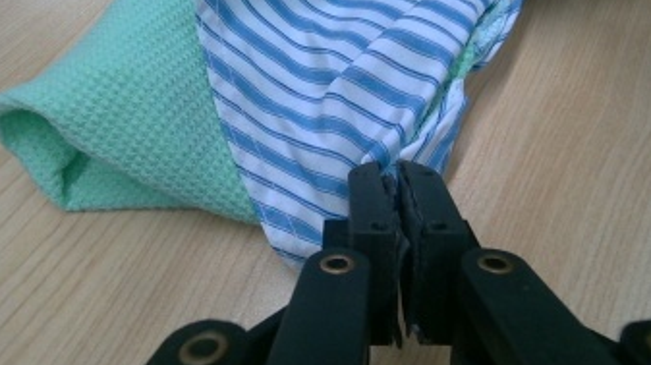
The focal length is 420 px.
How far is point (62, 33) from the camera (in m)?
0.169
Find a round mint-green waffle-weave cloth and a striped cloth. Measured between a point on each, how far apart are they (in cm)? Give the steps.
Round mint-green waffle-weave cloth: pixel (109, 126), depth ≈ 11.5 cm
Striped cloth: pixel (350, 26), depth ≈ 15.7 cm
Offset across the image ≈ 7.9 cm
Depth offset = 15.7 - 11.5 = 4.2 cm
Total distance = sqrt(offset across the image^2 + depth offset^2) = sqrt(7.9^2 + 4.2^2) = 8.9 cm
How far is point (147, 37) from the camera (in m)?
0.126
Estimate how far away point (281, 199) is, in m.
0.104
